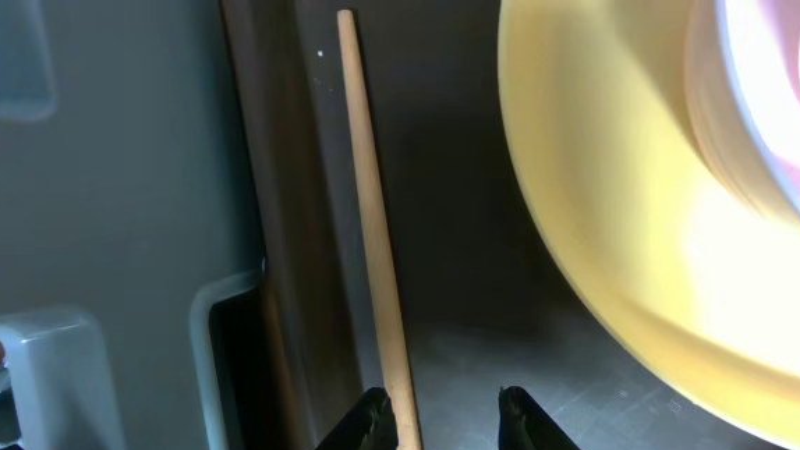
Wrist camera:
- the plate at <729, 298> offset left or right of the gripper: 7.3 centimeters to the right
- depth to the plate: 11.1 centimeters
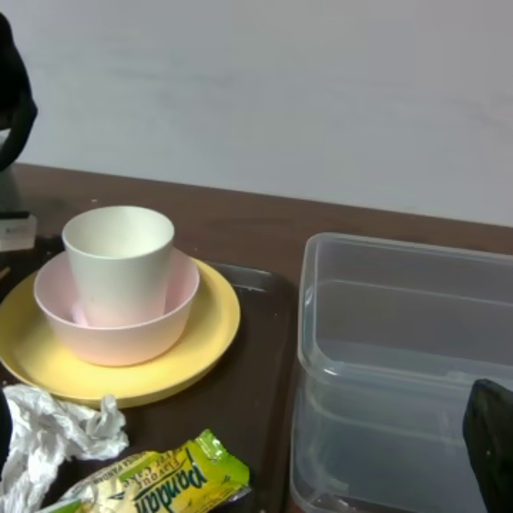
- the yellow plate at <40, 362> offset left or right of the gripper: 13.2 centimeters to the left
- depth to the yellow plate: 32.3 centimeters
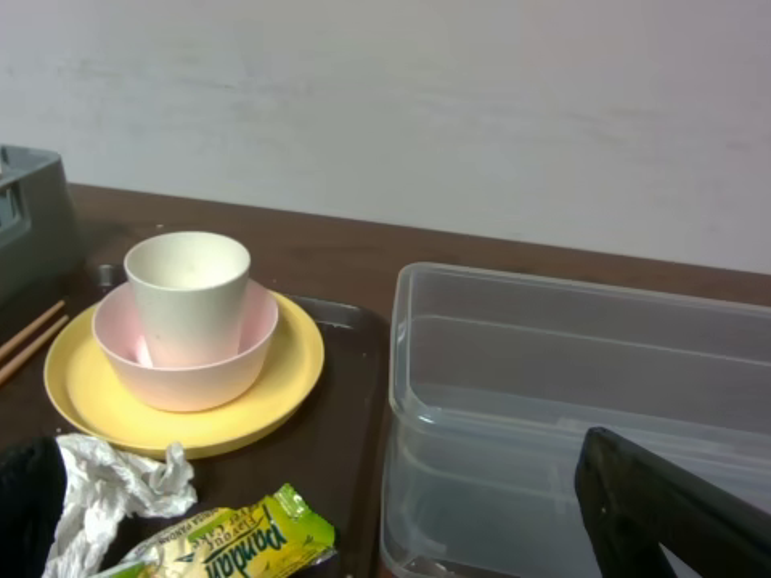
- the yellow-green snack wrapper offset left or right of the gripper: 2.3 centimeters to the left
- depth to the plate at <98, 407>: 32.4 centimeters
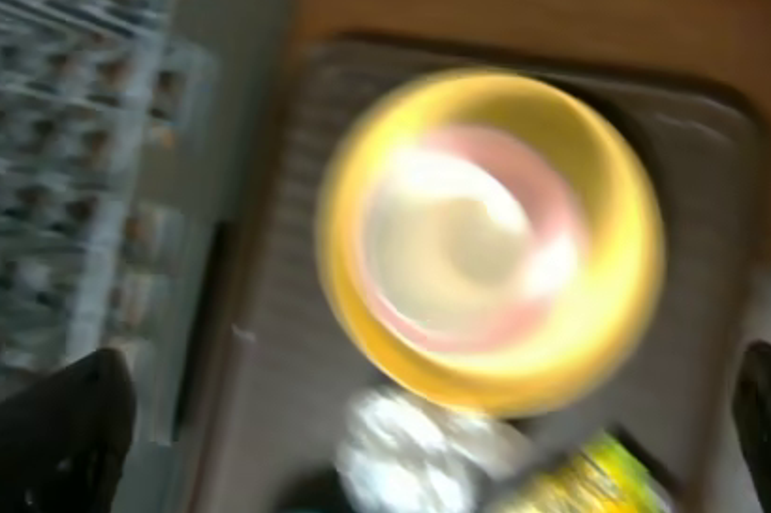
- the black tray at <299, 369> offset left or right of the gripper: 7.9 centimeters to the left
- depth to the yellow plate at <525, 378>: 33.1 centimeters
